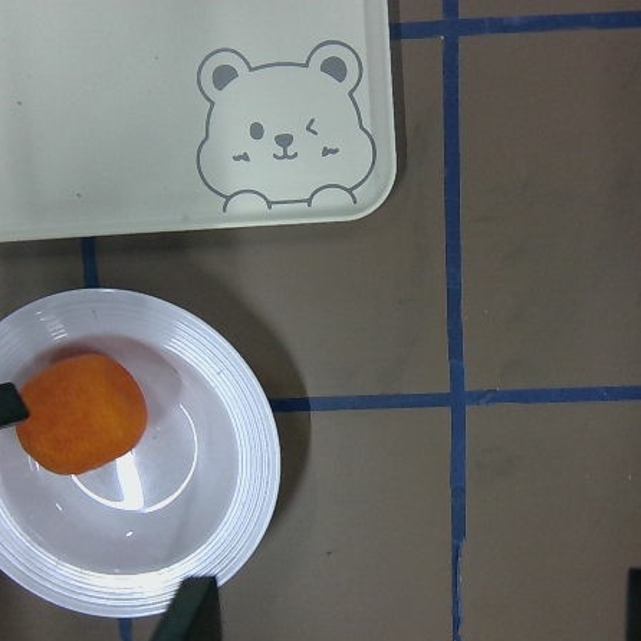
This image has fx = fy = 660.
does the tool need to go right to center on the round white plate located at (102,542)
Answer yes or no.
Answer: No.
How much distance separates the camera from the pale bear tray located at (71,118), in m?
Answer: It's about 0.428 m away.
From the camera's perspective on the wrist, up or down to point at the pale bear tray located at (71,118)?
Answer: Up, as the camera sees it.
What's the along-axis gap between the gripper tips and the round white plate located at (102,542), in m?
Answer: About 0.298 m, forward only.
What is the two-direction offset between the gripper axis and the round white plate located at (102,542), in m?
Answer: Move the gripper 0.200 m to the left and 0.108 m down.
